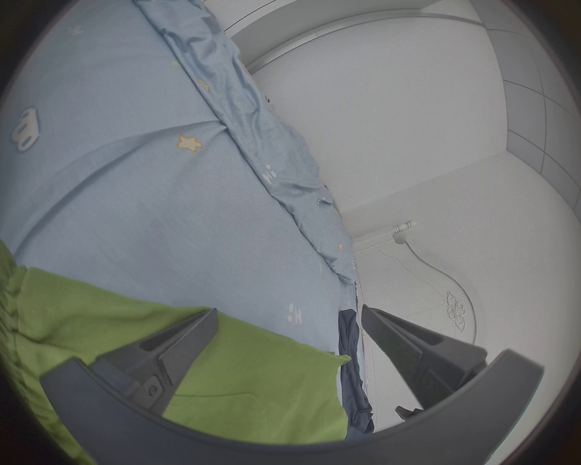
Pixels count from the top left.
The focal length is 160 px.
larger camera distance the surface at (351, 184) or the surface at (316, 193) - The surface at (351, 184).
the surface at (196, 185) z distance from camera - 0.161 metres.
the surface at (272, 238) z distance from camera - 0.278 metres.
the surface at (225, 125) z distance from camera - 0.248 metres.
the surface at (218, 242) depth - 0.169 metres.
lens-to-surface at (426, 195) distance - 1.158 metres.
